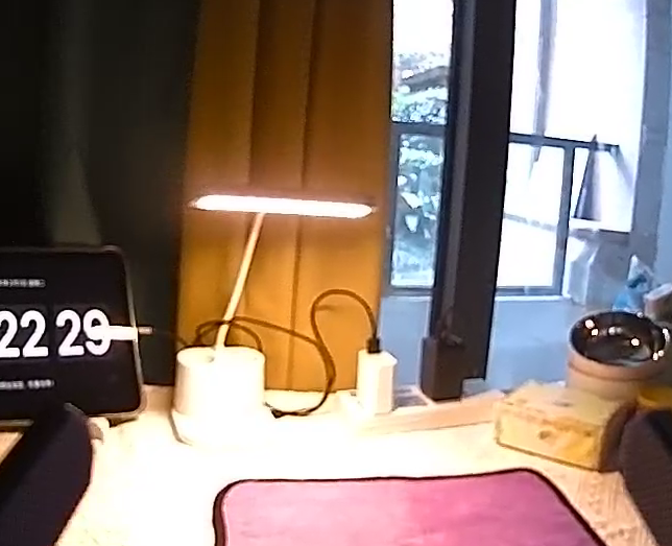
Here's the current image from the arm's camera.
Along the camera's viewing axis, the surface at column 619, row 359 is 68.9 centimeters out.
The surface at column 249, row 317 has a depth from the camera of 71.4 centimeters.
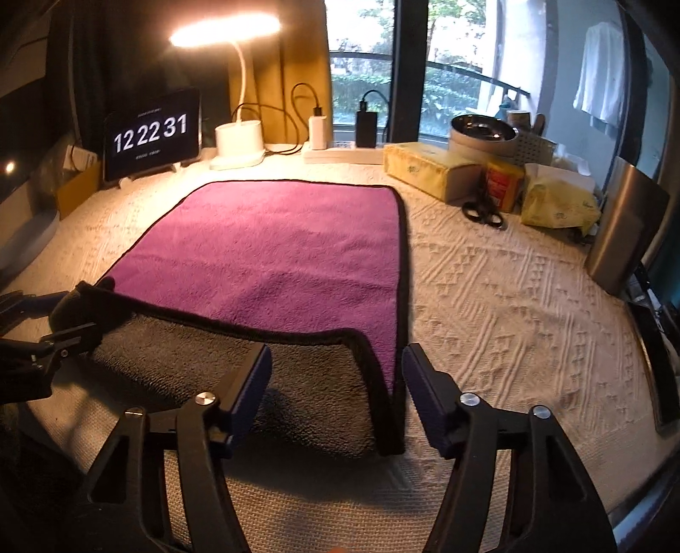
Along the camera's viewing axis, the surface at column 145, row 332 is 14.6 centimeters out.
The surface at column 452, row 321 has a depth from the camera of 17.5 centimeters.
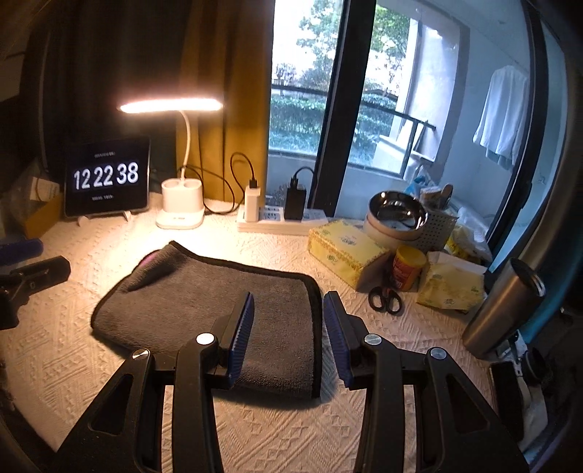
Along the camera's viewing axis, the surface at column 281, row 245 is 42.7 centimeters out.
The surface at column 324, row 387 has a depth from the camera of 21.1 centimeters.
